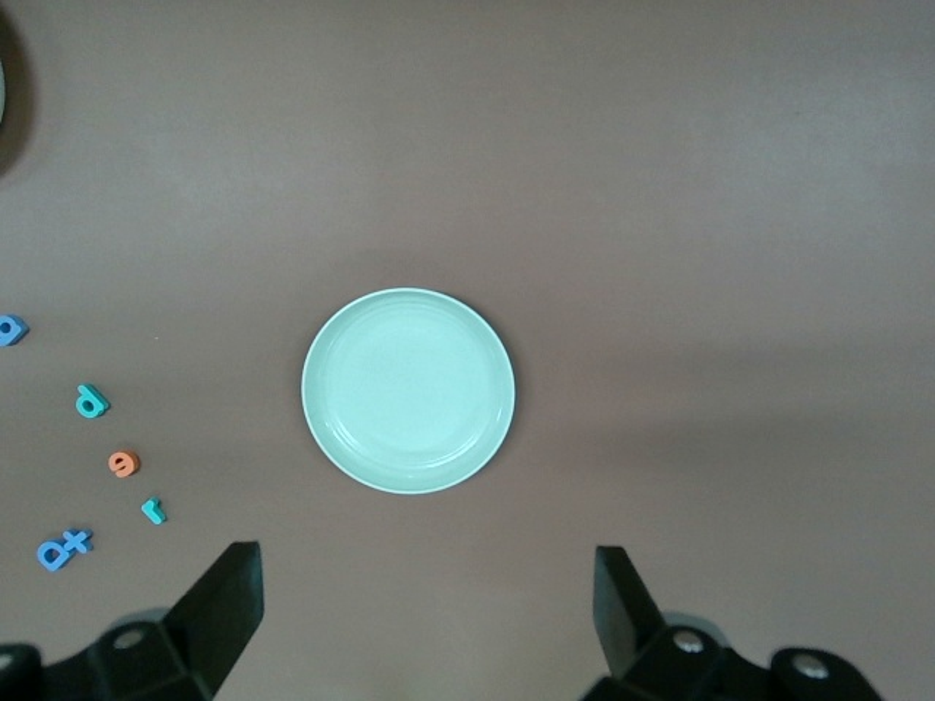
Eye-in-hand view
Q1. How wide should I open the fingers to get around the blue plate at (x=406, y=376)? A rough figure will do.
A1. 20 cm

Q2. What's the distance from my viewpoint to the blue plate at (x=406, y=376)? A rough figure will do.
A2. 54 cm

